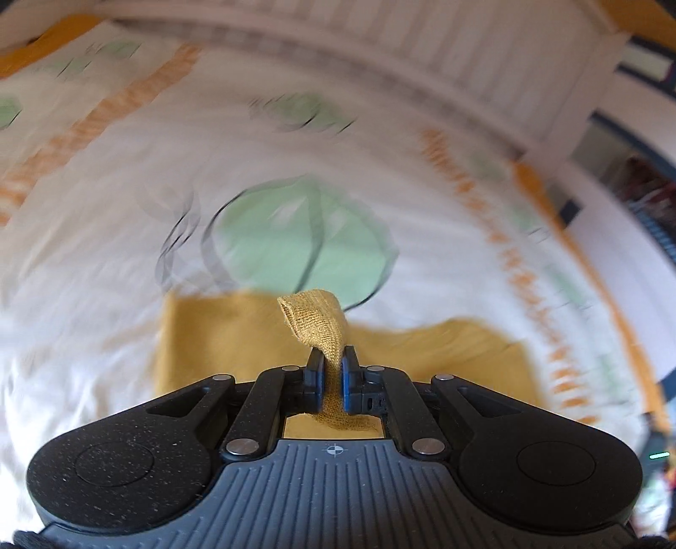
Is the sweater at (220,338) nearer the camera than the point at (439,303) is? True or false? True
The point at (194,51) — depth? Depth: 66.7 cm.
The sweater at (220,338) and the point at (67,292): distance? 15.3 cm or so.
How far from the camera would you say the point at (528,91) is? That's 87.7 cm.
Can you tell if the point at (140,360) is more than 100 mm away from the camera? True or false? True
